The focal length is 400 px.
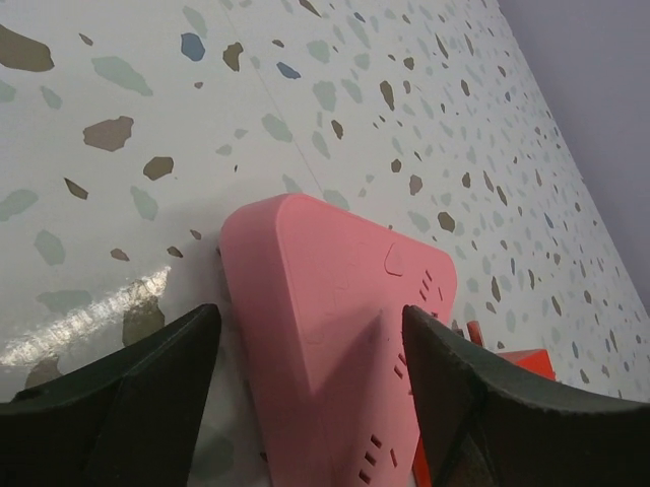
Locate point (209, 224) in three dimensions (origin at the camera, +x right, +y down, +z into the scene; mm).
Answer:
(-51, -9, 164)

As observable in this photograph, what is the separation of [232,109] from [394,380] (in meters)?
0.144

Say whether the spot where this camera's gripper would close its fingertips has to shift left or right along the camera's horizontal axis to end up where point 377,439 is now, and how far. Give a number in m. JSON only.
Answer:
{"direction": "right", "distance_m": 0.025}

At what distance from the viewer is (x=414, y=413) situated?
0.546ft

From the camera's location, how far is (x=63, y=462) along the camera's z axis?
6.1 centimetres

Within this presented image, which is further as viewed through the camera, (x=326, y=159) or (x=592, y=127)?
(x=592, y=127)

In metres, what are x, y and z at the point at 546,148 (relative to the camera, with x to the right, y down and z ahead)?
(0.276, -0.126, 0.503)

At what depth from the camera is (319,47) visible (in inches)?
9.80

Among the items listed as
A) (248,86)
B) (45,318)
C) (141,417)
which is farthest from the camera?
(248,86)

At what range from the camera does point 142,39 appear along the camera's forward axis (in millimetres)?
168

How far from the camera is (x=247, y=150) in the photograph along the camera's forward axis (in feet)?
0.618

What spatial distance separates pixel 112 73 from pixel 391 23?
0.244m

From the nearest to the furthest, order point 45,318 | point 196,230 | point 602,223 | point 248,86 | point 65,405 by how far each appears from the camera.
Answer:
point 65,405, point 45,318, point 196,230, point 248,86, point 602,223

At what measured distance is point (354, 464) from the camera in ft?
0.438

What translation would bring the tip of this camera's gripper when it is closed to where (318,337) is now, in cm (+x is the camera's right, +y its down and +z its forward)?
(0.4, 0.5, -1.8)

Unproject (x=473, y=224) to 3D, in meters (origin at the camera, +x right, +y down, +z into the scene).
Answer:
(0.114, -0.018, 0.316)

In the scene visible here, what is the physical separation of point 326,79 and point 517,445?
9.04 inches

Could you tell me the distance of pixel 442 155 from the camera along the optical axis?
314 millimetres

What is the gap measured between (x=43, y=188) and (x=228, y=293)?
0.239 feet

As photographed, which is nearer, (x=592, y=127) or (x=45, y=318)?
(x=45, y=318)

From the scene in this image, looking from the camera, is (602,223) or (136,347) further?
(602,223)

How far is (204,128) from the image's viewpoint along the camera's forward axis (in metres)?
0.176

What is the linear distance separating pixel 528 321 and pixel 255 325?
27.6 centimetres

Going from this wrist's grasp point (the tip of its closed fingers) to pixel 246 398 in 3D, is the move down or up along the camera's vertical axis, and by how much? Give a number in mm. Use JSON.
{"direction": "down", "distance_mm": 34}

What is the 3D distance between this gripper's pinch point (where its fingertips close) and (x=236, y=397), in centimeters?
4.4

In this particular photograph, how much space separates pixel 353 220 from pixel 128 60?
0.114 metres

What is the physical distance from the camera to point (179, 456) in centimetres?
10.8
